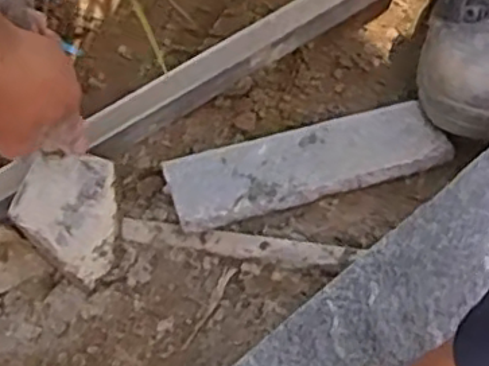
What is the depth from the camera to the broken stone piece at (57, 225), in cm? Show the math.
Edge pixels: (87, 154), (87, 287)
Actual size parallel to the image plane ≈ 10.5 cm
Size in pixels = 287 - 154 = 133 px
Focal length ≈ 760 px
Depth = focal length * actual size / size in pixels = 760 * 10.5 / 133 = 60.0 cm
